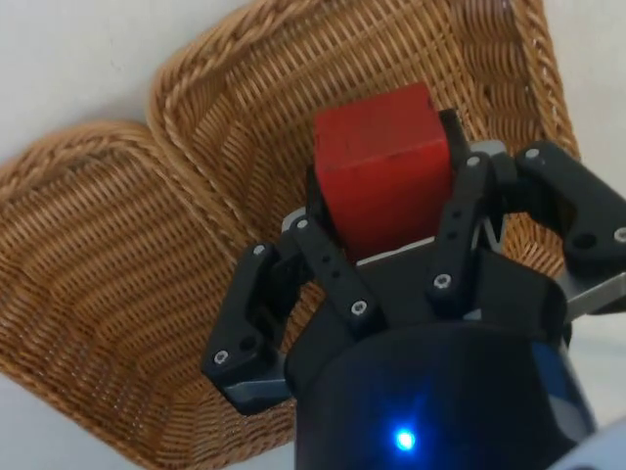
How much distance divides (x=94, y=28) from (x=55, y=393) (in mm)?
252

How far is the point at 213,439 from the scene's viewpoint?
1.641 feet

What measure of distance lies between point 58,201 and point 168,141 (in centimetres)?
12.8

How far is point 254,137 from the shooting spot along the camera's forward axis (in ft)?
1.175

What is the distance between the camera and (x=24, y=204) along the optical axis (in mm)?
383

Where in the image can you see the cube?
(381, 162)

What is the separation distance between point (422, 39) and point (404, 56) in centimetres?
1.3

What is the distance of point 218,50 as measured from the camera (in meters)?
0.273

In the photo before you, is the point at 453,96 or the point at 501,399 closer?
the point at 501,399

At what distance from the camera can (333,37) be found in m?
0.327

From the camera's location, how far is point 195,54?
27.0cm

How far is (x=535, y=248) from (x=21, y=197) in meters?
0.355

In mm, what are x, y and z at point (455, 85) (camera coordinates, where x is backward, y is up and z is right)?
(-355, 95, 83)

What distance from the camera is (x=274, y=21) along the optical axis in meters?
0.269

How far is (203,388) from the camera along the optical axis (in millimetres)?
509

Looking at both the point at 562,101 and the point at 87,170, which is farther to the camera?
the point at 87,170

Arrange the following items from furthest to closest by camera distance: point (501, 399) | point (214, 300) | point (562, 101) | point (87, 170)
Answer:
1. point (214, 300)
2. point (87, 170)
3. point (562, 101)
4. point (501, 399)

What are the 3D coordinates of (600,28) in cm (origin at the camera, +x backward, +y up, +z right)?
(-34.2, 12.3, 16.2)
